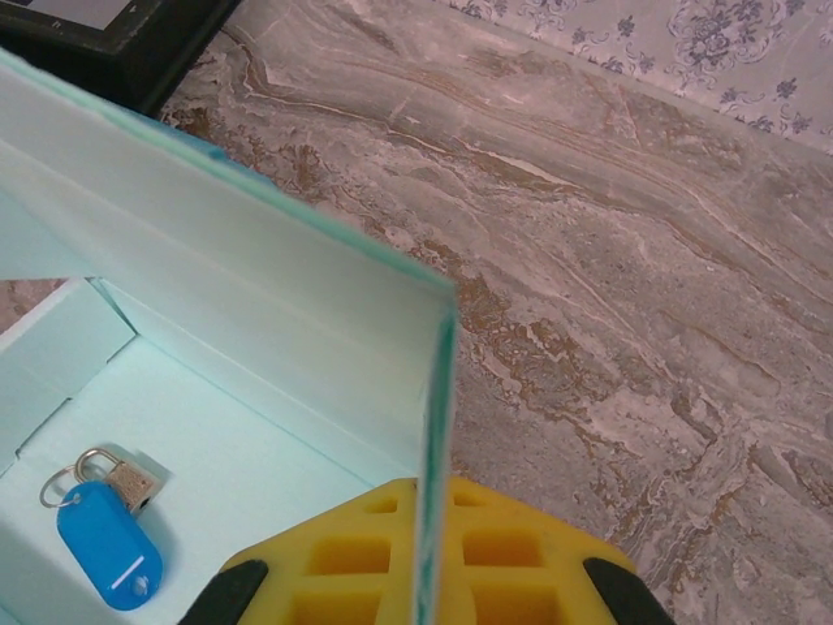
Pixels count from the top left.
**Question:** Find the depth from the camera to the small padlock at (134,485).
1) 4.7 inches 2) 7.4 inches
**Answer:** 2) 7.4 inches

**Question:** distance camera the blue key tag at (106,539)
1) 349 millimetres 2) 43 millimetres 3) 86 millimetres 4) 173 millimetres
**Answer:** 4) 173 millimetres

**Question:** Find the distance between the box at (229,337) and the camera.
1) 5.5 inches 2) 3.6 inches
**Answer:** 1) 5.5 inches

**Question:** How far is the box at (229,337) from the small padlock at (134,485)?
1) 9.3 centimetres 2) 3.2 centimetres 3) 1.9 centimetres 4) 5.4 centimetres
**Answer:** 1) 9.3 centimetres

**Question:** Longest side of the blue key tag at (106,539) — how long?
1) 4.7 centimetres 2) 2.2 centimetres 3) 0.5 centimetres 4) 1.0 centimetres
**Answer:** 1) 4.7 centimetres

